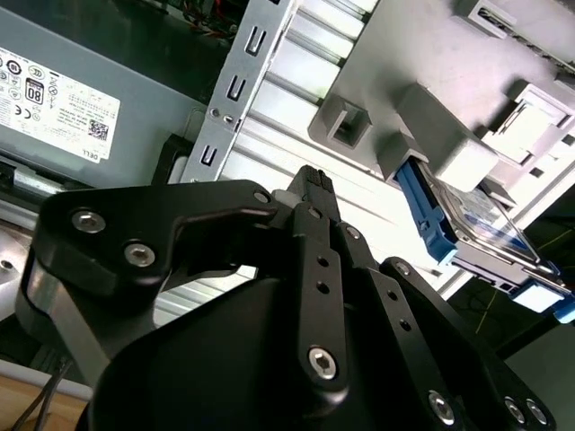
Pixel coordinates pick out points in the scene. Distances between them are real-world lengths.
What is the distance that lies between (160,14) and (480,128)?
299mm

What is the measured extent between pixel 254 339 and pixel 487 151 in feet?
0.62

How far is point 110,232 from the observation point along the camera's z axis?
0.243 feet

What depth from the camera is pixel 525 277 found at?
0.783 ft

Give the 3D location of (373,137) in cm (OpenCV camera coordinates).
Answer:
(8.5, -7.4, 34.6)

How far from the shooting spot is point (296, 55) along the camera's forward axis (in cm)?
31.3

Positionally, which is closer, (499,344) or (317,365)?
(317,365)

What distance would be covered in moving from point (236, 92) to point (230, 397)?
0.14m

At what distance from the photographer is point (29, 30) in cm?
16.6

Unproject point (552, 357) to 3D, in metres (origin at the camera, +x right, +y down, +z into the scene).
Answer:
(1.163, 0.629, 1.533)

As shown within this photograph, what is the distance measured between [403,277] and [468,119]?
27.4 centimetres

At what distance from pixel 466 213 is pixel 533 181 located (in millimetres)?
167

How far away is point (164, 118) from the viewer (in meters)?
0.19

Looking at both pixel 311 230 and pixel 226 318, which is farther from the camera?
pixel 311 230

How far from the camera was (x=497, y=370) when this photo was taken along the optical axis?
8.9 centimetres

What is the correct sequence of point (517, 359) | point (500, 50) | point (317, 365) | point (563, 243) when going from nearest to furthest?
point (317, 365) < point (500, 50) < point (563, 243) < point (517, 359)

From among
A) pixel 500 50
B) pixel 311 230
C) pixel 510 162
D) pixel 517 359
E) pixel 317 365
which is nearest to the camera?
pixel 317 365

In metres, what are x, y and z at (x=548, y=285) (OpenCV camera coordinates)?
(0.179, 0.049, 0.240)

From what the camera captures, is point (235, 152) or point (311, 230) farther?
point (235, 152)

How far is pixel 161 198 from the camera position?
9.1 cm

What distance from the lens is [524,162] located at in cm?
33.8

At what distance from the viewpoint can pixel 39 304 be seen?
0.08 m

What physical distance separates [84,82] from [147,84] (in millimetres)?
32
